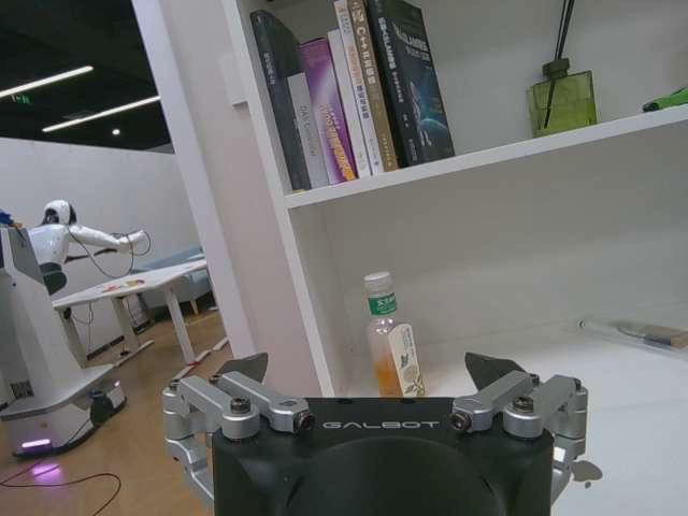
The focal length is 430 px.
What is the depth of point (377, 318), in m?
0.613
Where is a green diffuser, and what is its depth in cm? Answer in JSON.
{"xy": [560, 101], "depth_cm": 67.8}
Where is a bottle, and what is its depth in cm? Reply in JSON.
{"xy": [390, 335], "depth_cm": 59.6}
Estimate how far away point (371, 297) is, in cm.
60.5
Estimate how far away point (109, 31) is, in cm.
473.6
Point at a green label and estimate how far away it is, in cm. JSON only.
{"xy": [381, 305], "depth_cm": 60.4}
